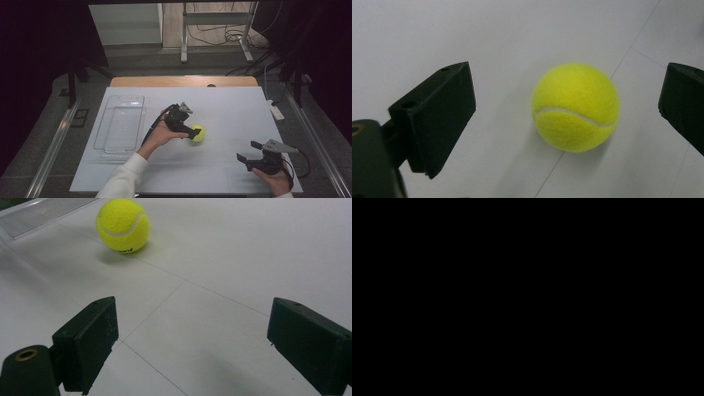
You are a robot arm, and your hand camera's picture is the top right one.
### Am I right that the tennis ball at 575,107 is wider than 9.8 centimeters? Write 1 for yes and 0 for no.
0

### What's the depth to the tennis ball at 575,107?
around 12.8 centimeters

